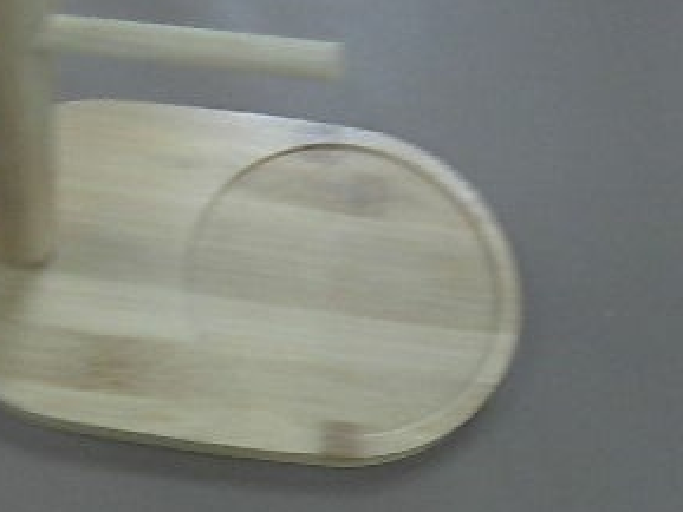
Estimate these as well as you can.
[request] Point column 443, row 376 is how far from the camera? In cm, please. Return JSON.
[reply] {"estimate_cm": 40.1}
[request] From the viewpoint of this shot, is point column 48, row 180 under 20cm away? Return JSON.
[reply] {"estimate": false}
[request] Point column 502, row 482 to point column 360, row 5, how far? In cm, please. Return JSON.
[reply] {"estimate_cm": 21.8}
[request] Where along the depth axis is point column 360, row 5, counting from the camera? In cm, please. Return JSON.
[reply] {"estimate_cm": 48.9}
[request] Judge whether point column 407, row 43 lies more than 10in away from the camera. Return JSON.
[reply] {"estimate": true}
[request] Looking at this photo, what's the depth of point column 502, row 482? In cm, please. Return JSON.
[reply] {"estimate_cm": 39.4}
